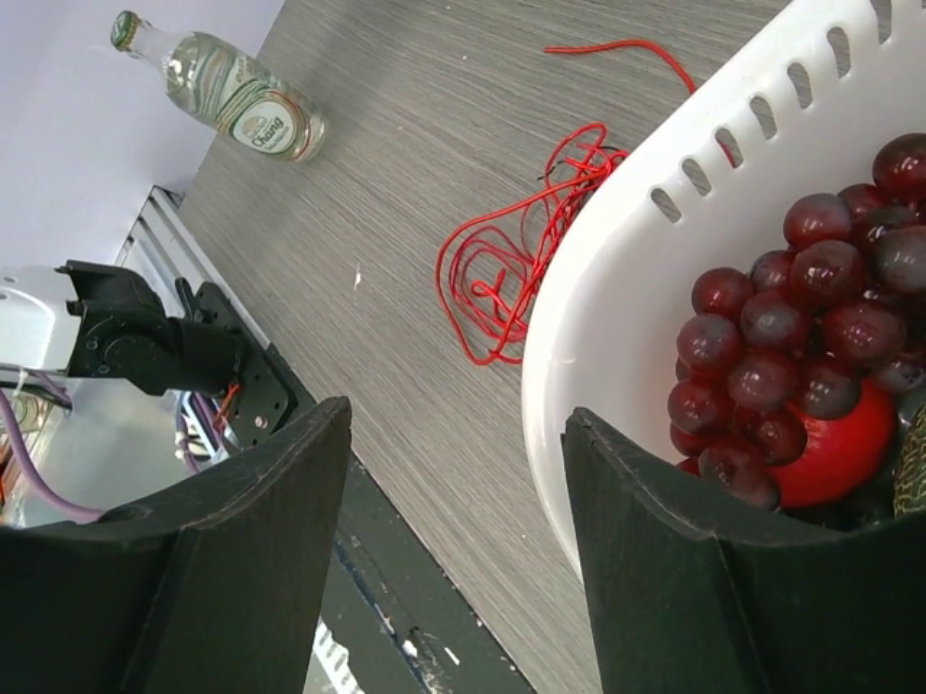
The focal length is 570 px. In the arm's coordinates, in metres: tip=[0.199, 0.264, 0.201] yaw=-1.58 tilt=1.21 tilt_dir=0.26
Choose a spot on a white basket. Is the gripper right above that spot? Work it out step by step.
White basket: pixel (612, 307)
Spot straight below the gripper: (525, 428)
Offset right in the picture: about 0.027 m
Offset up in the picture: about 0.038 m
Picture right, in the arm's axes = (cos(yaw), sin(yaw)) = (cos(-1.58), sin(-1.58)) = (-0.009, -1.000)
Picture up, in the arm's axes = (-sin(yaw), cos(yaw)) = (1.000, -0.009)
Move = offset right * picture right + offset up * picture up = 0.027 * (-0.009, -1.000) + 0.038 * (1.000, -0.009) = (0.038, -0.027) m
New position = tip + move = (0.199, 0.264) + (0.038, -0.027) = (0.237, 0.237) m
Length of the move = sqrt(0.038^2 + (-0.027)^2) = 0.047 m
Lined up (within 0.02 m)? 0.047 >= 0.02, so no
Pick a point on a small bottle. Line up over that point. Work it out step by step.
Small bottle: pixel (217, 83)
Spot straight below the gripper: (525, 428)
Offset right in the picture: about -0.281 m
Offset up in the picture: about 0.281 m
Picture right, in the arm's axes = (cos(yaw), sin(yaw)) = (cos(-1.58), sin(-1.58)) = (-0.009, -1.000)
Picture up, in the arm's axes = (-sin(yaw), cos(yaw)) = (1.000, -0.009)
Move = offset right * picture right + offset up * picture up = -0.281 * (-0.009, -1.000) + 0.281 * (1.000, -0.009) = (0.284, 0.278) m
New position = tip + move = (0.199, 0.264) + (0.284, 0.278) = (0.483, 0.542) m
Length of the move = sqrt(0.284^2 + 0.278^2) = 0.397 m
Lined up before the move (within 0.02 m)? 0.397 >= 0.02, so no
